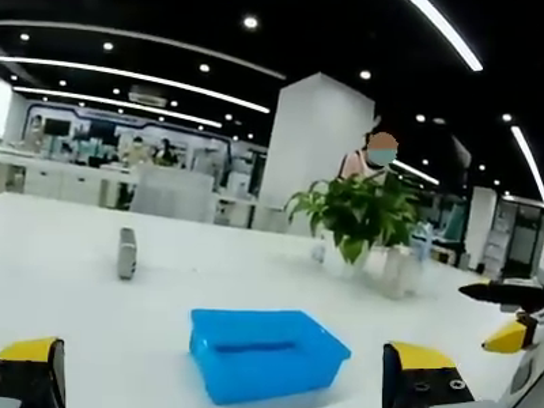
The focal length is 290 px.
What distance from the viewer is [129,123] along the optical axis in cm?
452.5

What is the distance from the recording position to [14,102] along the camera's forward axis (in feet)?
12.21

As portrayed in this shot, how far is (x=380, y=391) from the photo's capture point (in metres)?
0.30

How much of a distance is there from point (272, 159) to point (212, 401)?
374.3 centimetres

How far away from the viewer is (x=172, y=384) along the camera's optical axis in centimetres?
24.3

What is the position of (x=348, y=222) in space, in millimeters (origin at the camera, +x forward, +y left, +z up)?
(779, -215, -50)

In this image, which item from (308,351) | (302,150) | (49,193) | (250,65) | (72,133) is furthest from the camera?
(72,133)

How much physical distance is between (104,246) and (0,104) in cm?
600.7

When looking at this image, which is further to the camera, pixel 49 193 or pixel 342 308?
pixel 49 193

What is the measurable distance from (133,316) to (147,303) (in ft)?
0.16

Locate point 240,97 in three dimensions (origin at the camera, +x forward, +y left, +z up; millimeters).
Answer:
(4801, 521, 1885)

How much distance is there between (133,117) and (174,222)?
4335 millimetres

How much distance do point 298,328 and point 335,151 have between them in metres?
3.19

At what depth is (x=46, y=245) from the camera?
0.47 m

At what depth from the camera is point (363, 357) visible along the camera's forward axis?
38.9cm

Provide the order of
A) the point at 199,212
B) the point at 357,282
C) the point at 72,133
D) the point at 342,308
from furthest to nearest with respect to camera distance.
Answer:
the point at 72,133, the point at 199,212, the point at 357,282, the point at 342,308

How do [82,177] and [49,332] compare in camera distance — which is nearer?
[49,332]

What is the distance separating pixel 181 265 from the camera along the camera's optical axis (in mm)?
615

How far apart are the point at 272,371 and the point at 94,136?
5.34 metres

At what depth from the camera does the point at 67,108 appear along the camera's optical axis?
4.15m

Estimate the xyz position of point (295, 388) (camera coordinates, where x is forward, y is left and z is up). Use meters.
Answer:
(0.272, -0.034, -0.203)

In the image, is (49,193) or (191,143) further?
(191,143)

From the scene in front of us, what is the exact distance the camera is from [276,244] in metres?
1.10
